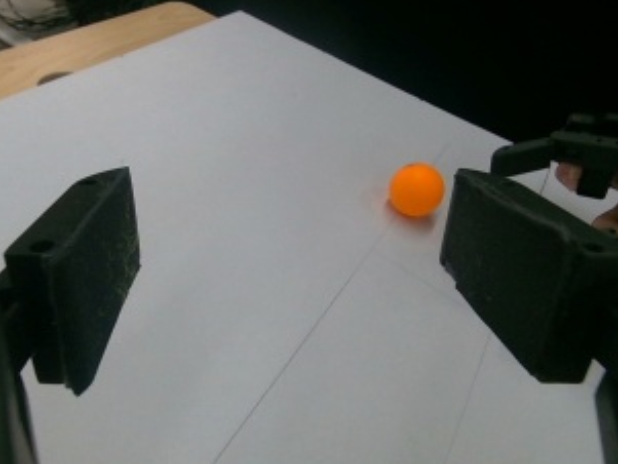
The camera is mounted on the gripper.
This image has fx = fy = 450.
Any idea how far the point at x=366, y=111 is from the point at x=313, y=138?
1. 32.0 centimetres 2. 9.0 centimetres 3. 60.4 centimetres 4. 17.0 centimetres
2. 9.0 centimetres
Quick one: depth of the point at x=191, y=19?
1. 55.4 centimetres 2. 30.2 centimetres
1. 55.4 centimetres
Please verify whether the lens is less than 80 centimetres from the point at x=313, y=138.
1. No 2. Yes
2. Yes
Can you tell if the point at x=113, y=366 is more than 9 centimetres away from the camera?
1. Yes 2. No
1. Yes
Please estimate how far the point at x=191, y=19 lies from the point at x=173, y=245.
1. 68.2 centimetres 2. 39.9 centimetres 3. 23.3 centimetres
2. 39.9 centimetres
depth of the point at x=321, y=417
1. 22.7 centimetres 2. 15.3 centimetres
1. 22.7 centimetres
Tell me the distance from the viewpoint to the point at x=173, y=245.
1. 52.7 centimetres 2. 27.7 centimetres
2. 27.7 centimetres
